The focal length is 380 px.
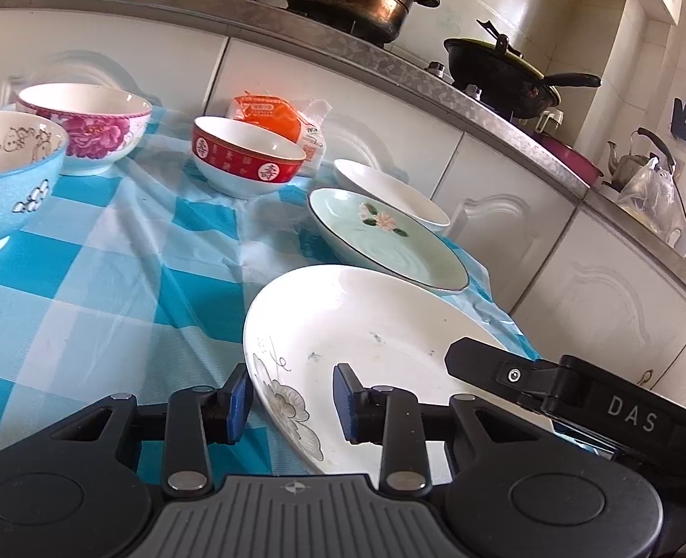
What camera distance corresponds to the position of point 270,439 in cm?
13.9

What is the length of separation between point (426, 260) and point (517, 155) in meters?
0.40

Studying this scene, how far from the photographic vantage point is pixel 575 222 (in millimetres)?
750

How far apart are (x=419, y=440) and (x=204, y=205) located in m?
0.26

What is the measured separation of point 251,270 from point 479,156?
0.52 metres

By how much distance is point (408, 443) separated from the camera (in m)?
0.07

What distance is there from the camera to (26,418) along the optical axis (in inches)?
3.61

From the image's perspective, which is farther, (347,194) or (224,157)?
(347,194)

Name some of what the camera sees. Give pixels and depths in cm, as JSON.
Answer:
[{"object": "pink-flowered bowl", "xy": [88, 129], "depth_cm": 20.4}, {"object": "red bowl", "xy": [244, 164], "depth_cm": 28.9}, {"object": "orange packet", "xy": [269, 114], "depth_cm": 40.9}, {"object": "large white plate", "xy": [369, 325], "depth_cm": 21.9}]

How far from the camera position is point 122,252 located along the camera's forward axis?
194mm

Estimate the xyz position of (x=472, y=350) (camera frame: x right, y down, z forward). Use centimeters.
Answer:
(5.4, 2.9, 14.6)

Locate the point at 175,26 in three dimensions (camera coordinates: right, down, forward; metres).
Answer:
(-0.205, -0.328, 0.366)

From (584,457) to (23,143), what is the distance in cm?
29.6

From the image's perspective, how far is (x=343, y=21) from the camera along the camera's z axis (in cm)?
56.5

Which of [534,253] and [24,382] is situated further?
[534,253]

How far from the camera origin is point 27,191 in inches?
4.71

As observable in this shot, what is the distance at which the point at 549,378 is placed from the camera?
10.4 centimetres

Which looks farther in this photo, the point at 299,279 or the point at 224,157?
the point at 224,157
